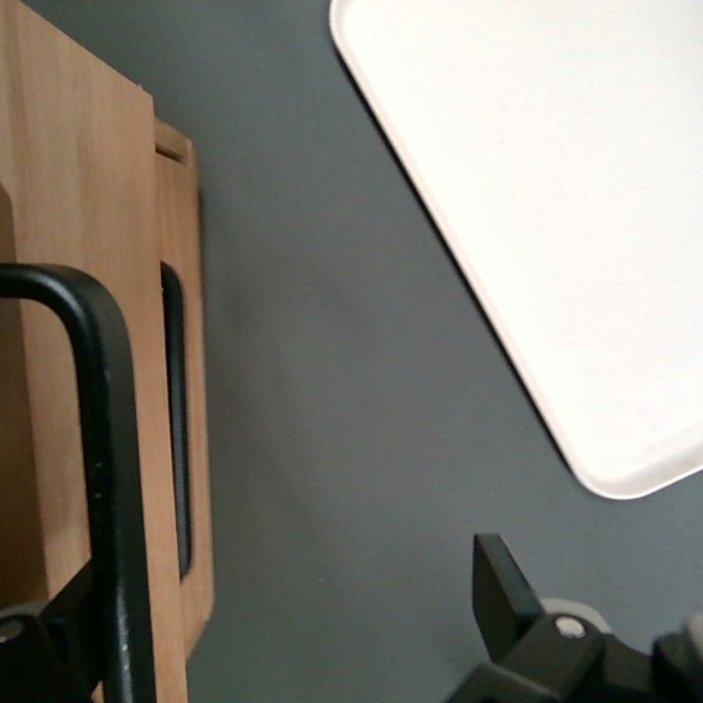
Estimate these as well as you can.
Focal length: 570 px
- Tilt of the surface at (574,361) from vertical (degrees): 89
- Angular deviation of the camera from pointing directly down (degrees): 11
